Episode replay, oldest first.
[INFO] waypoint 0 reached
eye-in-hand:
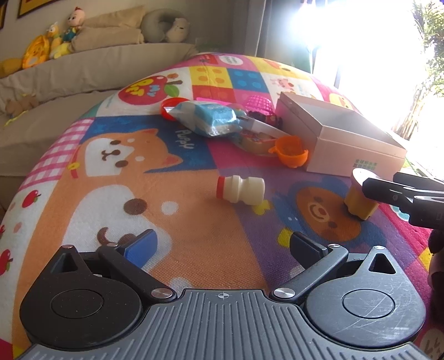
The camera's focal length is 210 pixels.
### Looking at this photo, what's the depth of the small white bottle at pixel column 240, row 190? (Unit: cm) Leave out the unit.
19.2

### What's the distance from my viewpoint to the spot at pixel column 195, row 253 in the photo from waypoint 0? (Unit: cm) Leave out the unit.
14.8

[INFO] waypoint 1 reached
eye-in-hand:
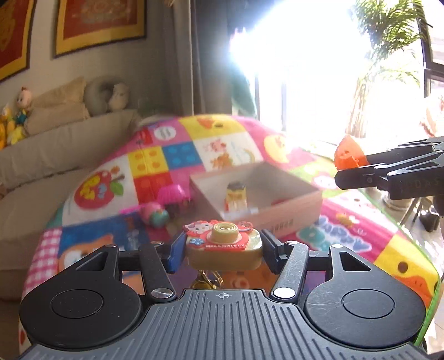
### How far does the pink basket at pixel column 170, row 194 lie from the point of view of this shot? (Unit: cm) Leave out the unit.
43.6

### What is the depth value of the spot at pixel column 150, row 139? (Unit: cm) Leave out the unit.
59.9

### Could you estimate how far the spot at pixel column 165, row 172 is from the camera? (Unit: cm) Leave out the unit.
52.9

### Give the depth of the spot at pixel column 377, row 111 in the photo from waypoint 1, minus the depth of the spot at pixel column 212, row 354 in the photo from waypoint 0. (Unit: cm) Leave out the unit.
134.6

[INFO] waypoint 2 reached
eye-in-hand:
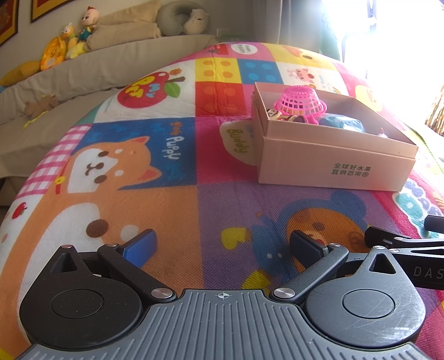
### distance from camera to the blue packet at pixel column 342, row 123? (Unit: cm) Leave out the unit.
23.0

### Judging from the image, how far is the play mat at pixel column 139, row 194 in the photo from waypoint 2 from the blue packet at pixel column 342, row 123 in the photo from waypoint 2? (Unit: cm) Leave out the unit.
25.9

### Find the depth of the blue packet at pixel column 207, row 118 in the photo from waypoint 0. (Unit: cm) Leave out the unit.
28.4

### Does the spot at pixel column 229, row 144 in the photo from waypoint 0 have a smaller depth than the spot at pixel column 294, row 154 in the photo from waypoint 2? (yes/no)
No

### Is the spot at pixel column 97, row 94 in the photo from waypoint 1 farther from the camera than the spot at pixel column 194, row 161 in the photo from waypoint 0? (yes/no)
Yes

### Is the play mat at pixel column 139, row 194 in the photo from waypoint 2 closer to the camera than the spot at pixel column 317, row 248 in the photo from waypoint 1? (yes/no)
Yes

